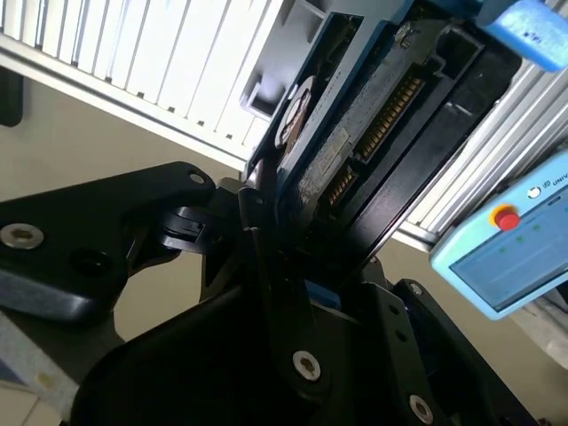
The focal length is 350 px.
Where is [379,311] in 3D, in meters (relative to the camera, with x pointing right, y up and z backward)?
(0.024, -0.025, -0.090)

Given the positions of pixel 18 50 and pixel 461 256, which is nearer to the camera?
pixel 18 50

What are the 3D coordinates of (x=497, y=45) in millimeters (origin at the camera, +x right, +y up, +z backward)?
(48, 38, -78)

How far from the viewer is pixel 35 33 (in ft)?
1.312

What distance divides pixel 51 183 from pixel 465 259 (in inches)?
58.33

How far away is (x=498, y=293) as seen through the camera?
577 millimetres

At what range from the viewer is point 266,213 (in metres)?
0.108

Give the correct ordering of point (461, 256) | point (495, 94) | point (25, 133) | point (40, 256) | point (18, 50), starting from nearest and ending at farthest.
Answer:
point (40, 256) → point (495, 94) → point (18, 50) → point (461, 256) → point (25, 133)

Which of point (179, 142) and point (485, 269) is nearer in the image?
point (179, 142)

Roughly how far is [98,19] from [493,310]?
718 millimetres

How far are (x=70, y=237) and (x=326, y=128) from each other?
0.277 feet

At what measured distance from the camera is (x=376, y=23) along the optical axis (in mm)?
104

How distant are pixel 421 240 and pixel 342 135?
504 millimetres

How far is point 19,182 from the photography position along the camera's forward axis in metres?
1.373

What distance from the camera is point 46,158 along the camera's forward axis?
1321mm

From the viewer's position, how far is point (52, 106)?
3.980ft

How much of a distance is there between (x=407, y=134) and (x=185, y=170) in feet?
0.209

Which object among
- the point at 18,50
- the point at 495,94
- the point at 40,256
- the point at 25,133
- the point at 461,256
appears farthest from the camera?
the point at 25,133

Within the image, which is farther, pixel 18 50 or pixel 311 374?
pixel 18 50

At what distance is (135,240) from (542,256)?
0.636m

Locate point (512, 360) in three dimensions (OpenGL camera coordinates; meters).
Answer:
(1.296, -0.824, -1.973)

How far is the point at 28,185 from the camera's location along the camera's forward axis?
1.380 metres

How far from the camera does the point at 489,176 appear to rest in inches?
19.96
